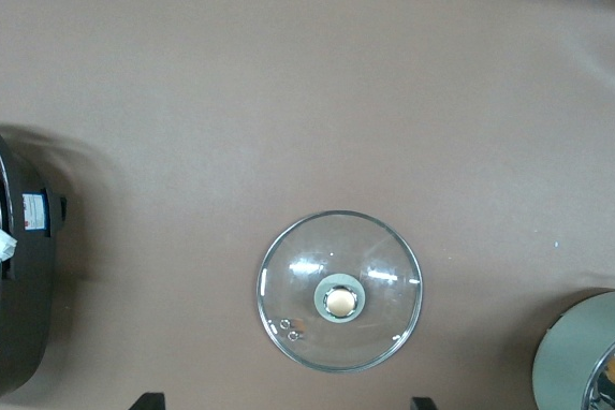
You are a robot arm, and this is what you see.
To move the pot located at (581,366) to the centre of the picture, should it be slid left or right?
left
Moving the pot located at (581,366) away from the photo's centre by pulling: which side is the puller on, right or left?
right
